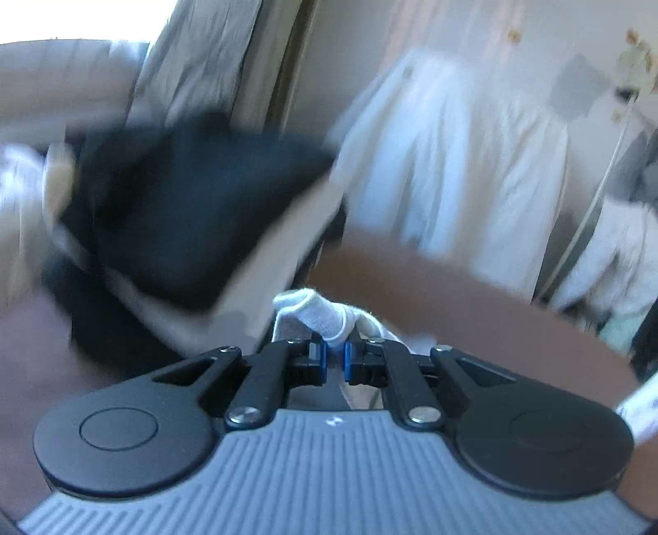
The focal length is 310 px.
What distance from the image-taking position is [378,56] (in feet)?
3.308

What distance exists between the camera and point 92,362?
0.254 meters

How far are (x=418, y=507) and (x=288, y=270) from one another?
0.266m

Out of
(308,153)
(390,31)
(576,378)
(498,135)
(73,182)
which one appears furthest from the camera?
(390,31)

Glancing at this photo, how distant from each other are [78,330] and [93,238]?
12.4 cm

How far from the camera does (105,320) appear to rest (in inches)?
8.69

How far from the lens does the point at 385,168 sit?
0.873 m

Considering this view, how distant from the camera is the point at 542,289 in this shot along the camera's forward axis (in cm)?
102.1

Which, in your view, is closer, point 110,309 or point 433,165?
point 110,309

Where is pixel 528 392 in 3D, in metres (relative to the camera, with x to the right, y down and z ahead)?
(0.051, 0.034, 0.062)

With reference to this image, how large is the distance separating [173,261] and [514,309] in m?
0.744

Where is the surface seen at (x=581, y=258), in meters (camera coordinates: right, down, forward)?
(0.931, -0.008, 0.856)

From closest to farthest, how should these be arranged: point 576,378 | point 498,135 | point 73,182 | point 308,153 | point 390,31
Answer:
point 73,182 → point 308,153 → point 576,378 → point 498,135 → point 390,31

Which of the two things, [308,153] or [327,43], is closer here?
[308,153]

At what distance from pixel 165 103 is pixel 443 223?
92.5 cm

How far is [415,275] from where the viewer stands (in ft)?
2.130

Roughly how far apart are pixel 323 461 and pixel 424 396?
3.2 cm

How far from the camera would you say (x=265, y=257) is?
0.258m

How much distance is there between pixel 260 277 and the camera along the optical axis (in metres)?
0.256

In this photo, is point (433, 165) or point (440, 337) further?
point (433, 165)

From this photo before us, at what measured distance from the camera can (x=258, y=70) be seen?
88.9cm

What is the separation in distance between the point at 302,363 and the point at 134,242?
166 millimetres

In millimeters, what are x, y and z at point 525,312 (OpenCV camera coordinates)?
(502, 133, 668)
